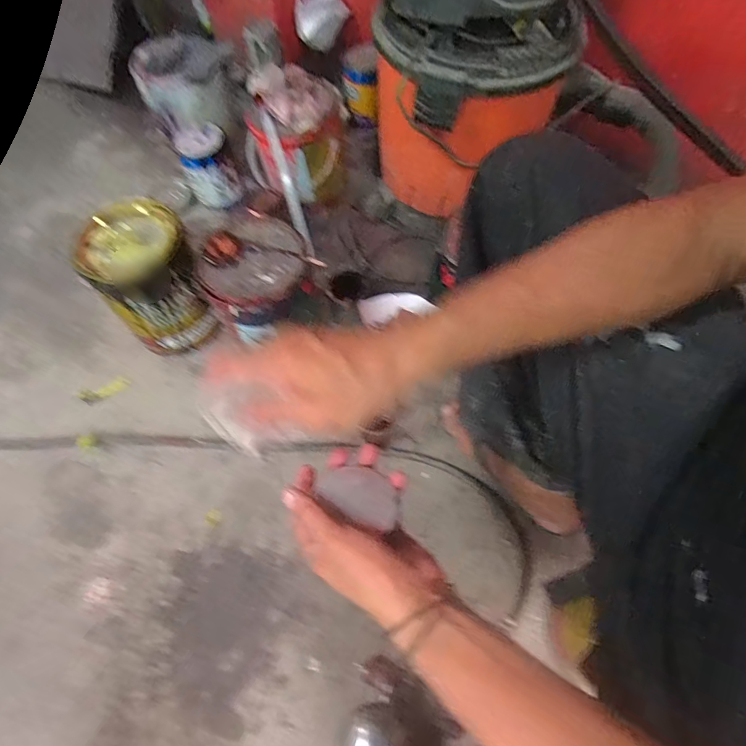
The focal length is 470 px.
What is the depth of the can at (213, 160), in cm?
97.4
